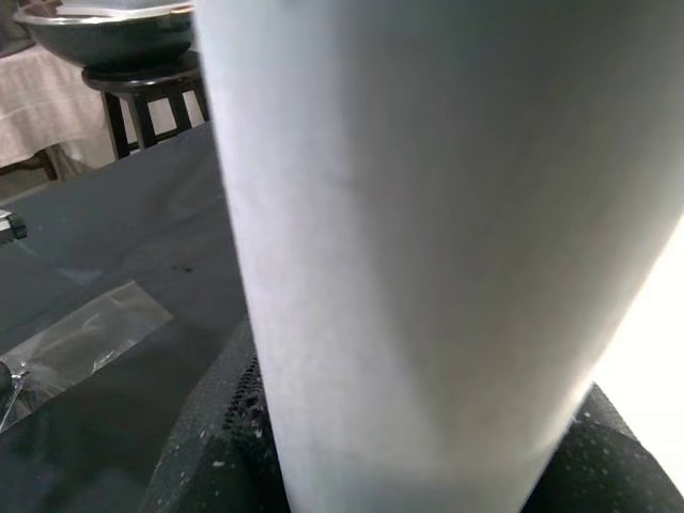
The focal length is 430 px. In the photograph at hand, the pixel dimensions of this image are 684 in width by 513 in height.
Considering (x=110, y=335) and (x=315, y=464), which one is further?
(x=110, y=335)

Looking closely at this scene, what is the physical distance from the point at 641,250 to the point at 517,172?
2.1cm

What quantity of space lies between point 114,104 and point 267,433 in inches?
43.84

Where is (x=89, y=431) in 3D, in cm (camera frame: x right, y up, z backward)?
(-14.7, -10.3, -24.6)

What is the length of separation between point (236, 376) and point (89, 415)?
24.2cm

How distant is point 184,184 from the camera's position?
453 millimetres

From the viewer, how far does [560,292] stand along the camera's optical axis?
52 millimetres

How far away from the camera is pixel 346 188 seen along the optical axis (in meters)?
0.049

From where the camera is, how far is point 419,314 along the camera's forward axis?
54 mm

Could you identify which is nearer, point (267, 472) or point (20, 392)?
point (267, 472)

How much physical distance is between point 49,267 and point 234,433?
372mm

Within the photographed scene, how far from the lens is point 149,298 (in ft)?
1.071

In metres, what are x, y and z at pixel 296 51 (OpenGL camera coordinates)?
(-0.005, 0.020, -0.044)

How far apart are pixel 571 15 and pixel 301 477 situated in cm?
6.6

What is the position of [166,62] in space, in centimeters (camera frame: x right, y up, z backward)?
(-36.9, 39.3, -89.0)

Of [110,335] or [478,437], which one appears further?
[110,335]

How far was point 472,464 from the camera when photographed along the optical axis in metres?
0.063

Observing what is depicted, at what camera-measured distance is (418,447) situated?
0.062 metres

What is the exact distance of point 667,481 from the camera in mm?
60

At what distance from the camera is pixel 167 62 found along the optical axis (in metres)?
0.891
